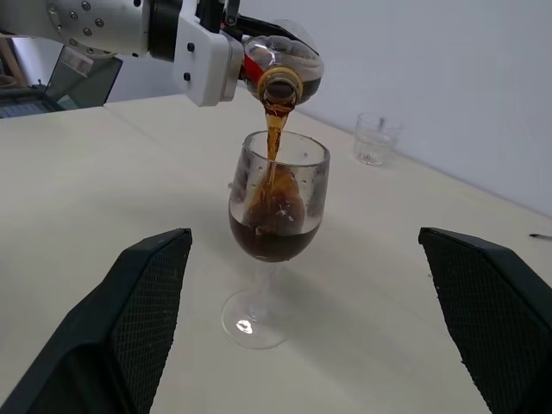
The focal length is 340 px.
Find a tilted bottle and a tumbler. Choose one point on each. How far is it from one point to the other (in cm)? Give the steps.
Tilted bottle: pixel (281, 65), depth: about 22.4 cm
Tumbler: pixel (375, 137), depth: about 58.7 cm
Offset across the image: about 17.5 cm
Depth offset = 58.7 - 22.4 = 36.3 cm
Straight-line distance = sqrt(offset across the image^2 + depth offset^2) = sqrt(17.5^2 + 36.3^2) = 40.3 cm
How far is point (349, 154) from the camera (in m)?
0.624
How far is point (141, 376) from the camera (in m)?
0.067
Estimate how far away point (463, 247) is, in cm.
8.1
